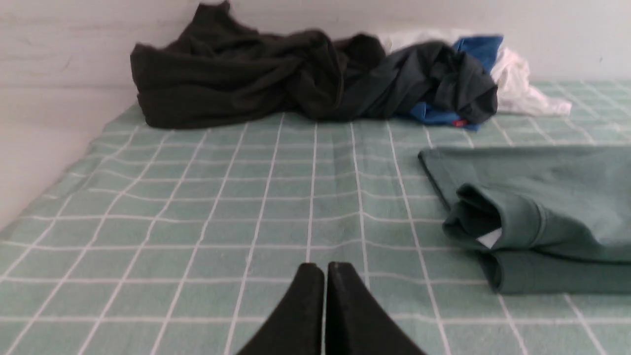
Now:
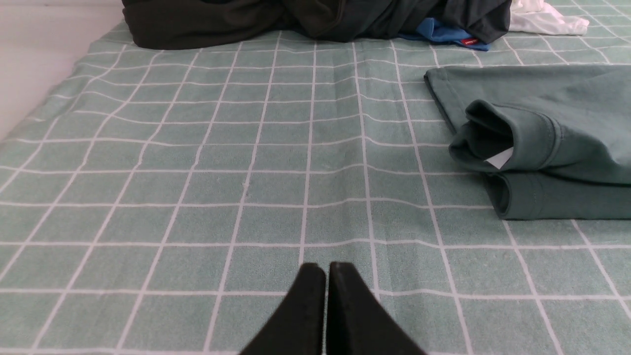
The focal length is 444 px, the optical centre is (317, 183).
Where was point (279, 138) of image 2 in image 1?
[281, 214]
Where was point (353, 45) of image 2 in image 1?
[351, 125]
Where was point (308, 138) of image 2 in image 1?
[309, 214]
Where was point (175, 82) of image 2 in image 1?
[184, 160]
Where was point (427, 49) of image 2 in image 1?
[420, 129]
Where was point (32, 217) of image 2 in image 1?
[41, 293]
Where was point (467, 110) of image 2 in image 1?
[458, 191]
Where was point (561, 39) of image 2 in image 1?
[547, 119]
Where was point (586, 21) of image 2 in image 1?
[569, 104]
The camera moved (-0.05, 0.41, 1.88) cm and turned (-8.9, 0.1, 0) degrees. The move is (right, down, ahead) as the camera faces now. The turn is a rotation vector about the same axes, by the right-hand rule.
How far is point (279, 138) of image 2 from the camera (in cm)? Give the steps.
Match in image 1: (281, 214)
Lens distortion: small
With the camera's turn undone = (281, 214) rotated by (8.9, -0.1, 0) degrees = (280, 145)
Shift in y = 145 − 138 = 7 px, too small to triangulate
Depth by eye ≈ 39.7 cm
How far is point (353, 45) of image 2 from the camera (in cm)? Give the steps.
Match in image 1: (351, 125)
Lens distortion: small
With the camera's turn undone = (351, 125) rotated by (8.9, -0.1, 0) degrees = (351, 53)
Shift in y = 53 − 45 = 8 px, too small to triangulate
Depth by eye ≈ 55.0 cm
